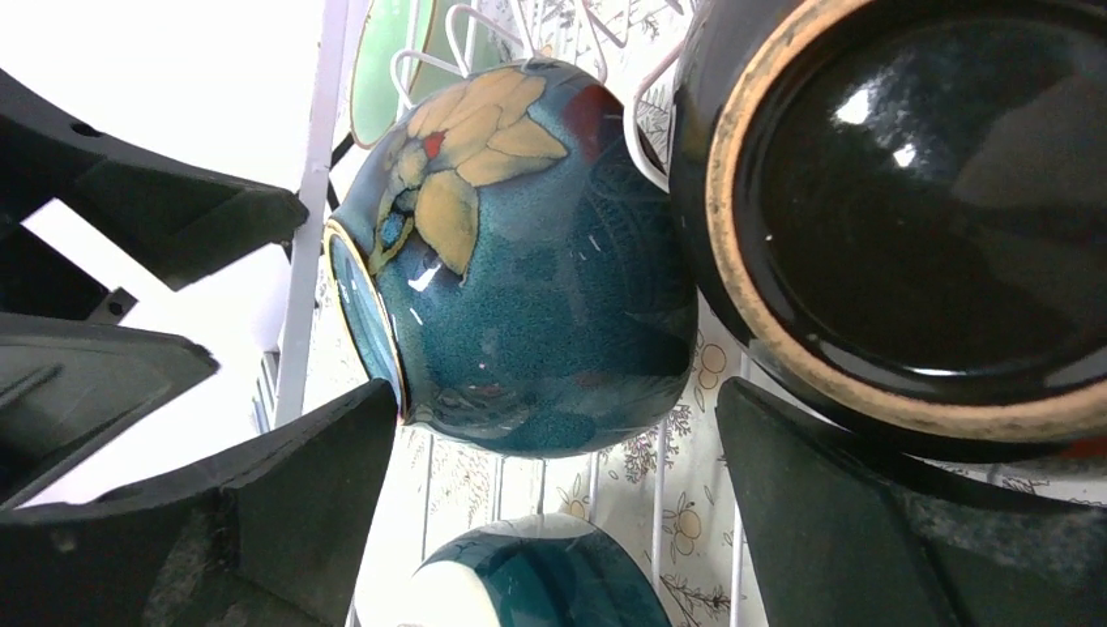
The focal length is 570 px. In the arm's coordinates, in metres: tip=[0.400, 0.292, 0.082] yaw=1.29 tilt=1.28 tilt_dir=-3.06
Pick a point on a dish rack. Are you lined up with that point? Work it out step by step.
Dish rack: pixel (589, 35)
Going straight down, the gripper lands at: (555, 389)
Gap right in the image ~ -0.058 m (measured parallel to the ground, though from here the point appears right of the landing spot)
Gap up in the image ~ 0.184 m
Image right, in the arm's axes = (cos(yaw), sin(yaw)) = (cos(1.29), sin(1.29)) = (0.277, 0.961)
Image up, in the arm's axes = (-sin(yaw), cos(yaw)) = (-0.961, 0.277)
Move = gap right * image right + gap up * image up = -0.058 * (0.277, 0.961) + 0.184 * (-0.961, 0.277) = (-0.193, -0.005) m
Target = tip + move = (0.400, 0.292) + (-0.193, -0.005) = (0.207, 0.287) m
Length of the move = sqrt((-0.193)**2 + (-0.005)**2) = 0.193 m
Lined up (within 0.02 m)? 0.193 >= 0.02, so no
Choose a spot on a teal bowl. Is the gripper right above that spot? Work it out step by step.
Teal bowl: pixel (513, 277)
Going straight down, the gripper lands at: (555, 389)
Gap right in the image ~ 0.019 m (measured parallel to the ground, though from here the point appears left of the landing spot)
Gap up in the image ~ 0.021 m
Image right, in the arm's axes = (cos(yaw), sin(yaw)) = (cos(1.29), sin(1.29)) = (0.277, 0.961)
Image up, in the arm's axes = (-sin(yaw), cos(yaw)) = (-0.961, 0.277)
Move = gap right * image right + gap up * image up = 0.019 * (0.277, 0.961) + 0.021 * (-0.961, 0.277) = (-0.015, 0.024) m
Target = tip + move = (0.400, 0.292) + (-0.015, 0.024) = (0.385, 0.316) m
Length of the move = sqrt((-0.015)**2 + 0.024**2) = 0.028 m
Lined up (within 0.02 m)? 0.028 >= 0.02, so no
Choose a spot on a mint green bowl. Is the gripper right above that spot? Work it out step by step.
Mint green bowl: pixel (375, 98)
Going straight down, the gripper lands at: (555, 389)
Gap right in the image ~ -0.203 m
Gap up in the image ~ 0.205 m
Image right, in the arm's axes = (cos(yaw), sin(yaw)) = (cos(1.29), sin(1.29)) = (0.277, 0.961)
Image up, in the arm's axes = (-sin(yaw), cos(yaw)) = (-0.961, 0.277)
Move = gap right * image right + gap up * image up = -0.203 * (0.277, 0.961) + 0.205 * (-0.961, 0.277) = (-0.253, -0.138) m
Target = tip + move = (0.400, 0.292) + (-0.253, -0.138) = (0.147, 0.154) m
Length of the move = sqrt((-0.253)**2 + (-0.138)**2) = 0.288 m
Lined up (within 0.02 m)? 0.288 >= 0.02, so no
